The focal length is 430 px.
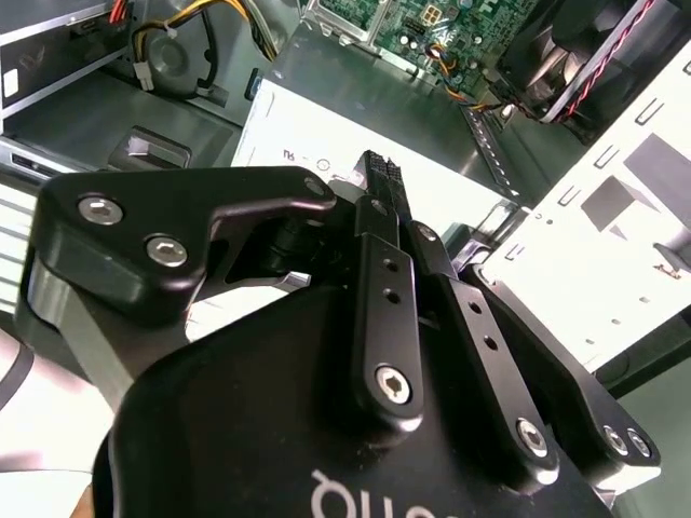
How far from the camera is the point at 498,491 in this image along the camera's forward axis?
71 mm

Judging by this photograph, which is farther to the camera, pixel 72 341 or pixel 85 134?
pixel 85 134

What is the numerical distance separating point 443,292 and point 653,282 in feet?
1.519

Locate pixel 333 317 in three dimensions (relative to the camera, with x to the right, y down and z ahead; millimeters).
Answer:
(-2, 12, 88)

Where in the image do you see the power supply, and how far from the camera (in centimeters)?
[302, 134], 20.1 centimeters

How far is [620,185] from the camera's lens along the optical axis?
35.9 cm

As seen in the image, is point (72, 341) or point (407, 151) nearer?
point (72, 341)

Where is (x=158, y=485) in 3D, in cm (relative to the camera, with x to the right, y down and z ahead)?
(-2.2, 2.7, 5.0)

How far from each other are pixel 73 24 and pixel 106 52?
5.1 centimetres

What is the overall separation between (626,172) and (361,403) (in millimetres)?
397

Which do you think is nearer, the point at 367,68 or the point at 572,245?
the point at 367,68

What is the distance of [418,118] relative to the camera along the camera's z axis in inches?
9.74

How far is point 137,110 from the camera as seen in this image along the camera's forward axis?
1.011ft

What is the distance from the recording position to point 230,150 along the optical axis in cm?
32.4

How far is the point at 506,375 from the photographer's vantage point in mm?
85

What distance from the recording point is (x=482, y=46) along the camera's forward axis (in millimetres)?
302

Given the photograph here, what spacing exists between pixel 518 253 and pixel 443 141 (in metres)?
0.073

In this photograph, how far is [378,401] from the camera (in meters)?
0.065
